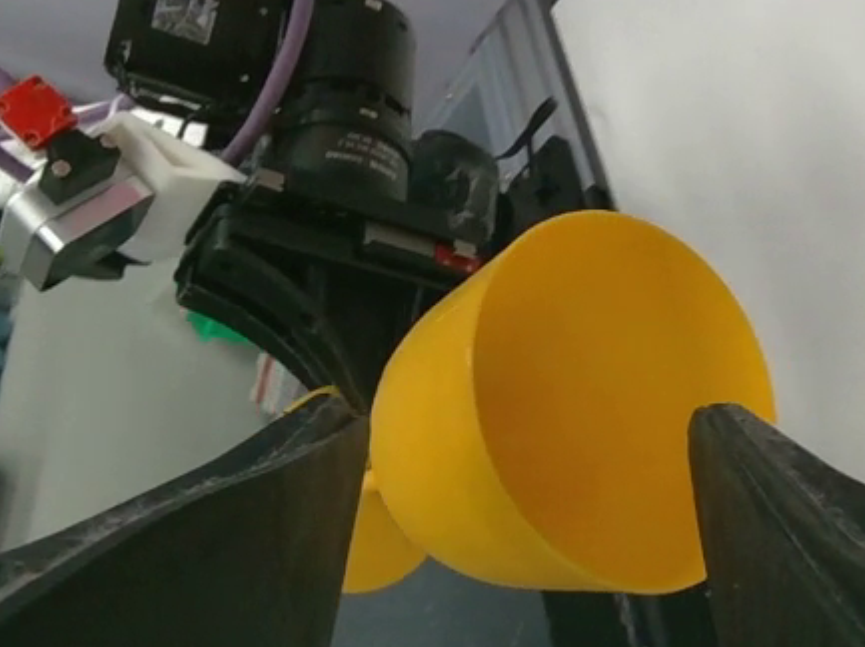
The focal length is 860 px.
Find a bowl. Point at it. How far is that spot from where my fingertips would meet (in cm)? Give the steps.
Where the fingertips would meet: pixel (526, 407), depth ~ 14.9 cm
Bowl: pixel (562, 406), depth ~ 18.5 cm
Ahead = object depth - fingertip depth = 18.5 - 14.9 = 3.6 cm
Right of the fingertips ~ 0.7 cm
Down from the fingertips ~ 0.4 cm
Straight-line distance = sqrt(ahead**2 + right**2 + down**2) = sqrt(3.6**2 + 0.7**2 + 0.4**2) = 3.7 cm
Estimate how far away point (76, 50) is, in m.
0.718
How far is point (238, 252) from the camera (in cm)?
30.1
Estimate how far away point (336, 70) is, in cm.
34.7
